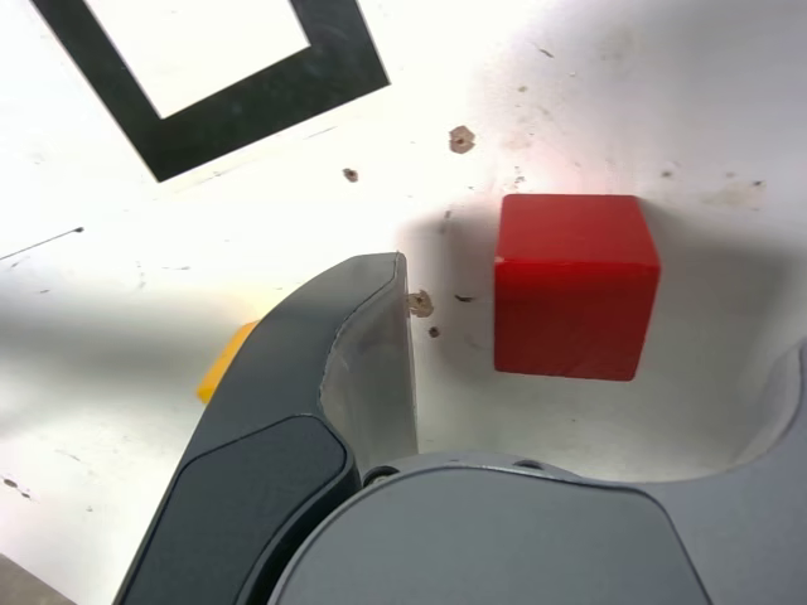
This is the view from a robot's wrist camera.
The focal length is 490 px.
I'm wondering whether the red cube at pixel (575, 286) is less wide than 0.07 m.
yes
